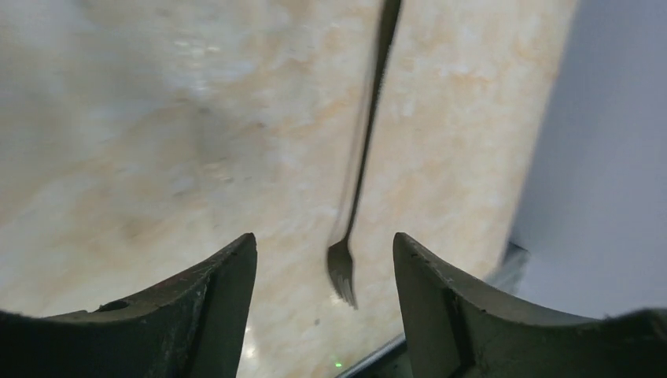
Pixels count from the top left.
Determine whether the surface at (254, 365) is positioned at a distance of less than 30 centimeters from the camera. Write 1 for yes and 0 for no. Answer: 1
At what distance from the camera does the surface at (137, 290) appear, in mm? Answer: 169
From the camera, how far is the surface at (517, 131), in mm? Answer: 332
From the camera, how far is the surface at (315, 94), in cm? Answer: 18
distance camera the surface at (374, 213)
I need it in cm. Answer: 25
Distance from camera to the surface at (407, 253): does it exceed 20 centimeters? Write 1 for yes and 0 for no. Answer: 0
